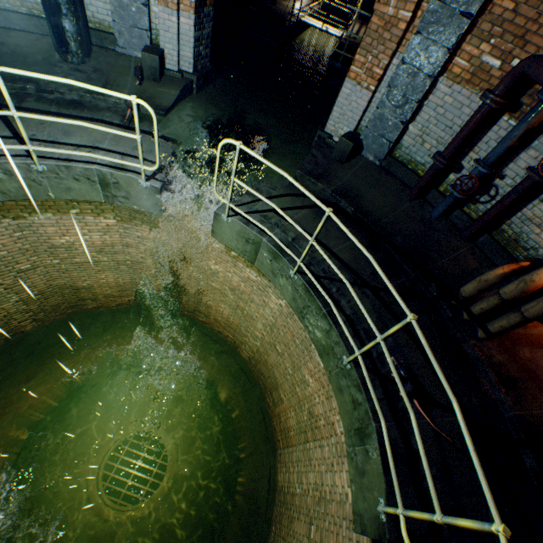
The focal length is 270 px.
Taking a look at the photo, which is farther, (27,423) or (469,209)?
(27,423)

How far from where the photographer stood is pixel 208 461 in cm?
1131

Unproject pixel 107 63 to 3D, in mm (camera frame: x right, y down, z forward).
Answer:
(-3347, -4247, 5535)

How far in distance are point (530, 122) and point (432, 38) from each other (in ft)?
6.46

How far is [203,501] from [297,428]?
314 inches

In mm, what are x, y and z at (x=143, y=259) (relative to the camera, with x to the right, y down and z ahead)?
(-3057, -295, 6500)

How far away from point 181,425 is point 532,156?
14.1m

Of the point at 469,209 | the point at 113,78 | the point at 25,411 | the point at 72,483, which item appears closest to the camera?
the point at 469,209

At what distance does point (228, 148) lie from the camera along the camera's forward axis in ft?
19.2

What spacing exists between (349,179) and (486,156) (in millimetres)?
2236

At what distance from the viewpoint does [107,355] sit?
10.6 m

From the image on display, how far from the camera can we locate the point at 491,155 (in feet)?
13.9

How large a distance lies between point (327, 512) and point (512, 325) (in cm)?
388

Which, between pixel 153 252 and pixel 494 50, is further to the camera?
pixel 153 252

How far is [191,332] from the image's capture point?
934 cm

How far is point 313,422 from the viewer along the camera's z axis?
16.8 feet

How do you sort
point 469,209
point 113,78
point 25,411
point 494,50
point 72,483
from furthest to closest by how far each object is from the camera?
point 72,483, point 25,411, point 113,78, point 469,209, point 494,50

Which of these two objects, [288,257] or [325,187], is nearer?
[288,257]

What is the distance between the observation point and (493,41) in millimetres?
3988

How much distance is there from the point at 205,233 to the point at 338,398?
149 inches

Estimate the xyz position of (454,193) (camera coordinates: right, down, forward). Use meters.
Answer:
(3.18, -1.35, 4.72)

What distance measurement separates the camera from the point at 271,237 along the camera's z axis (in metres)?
4.32

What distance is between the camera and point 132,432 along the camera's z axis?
444 inches
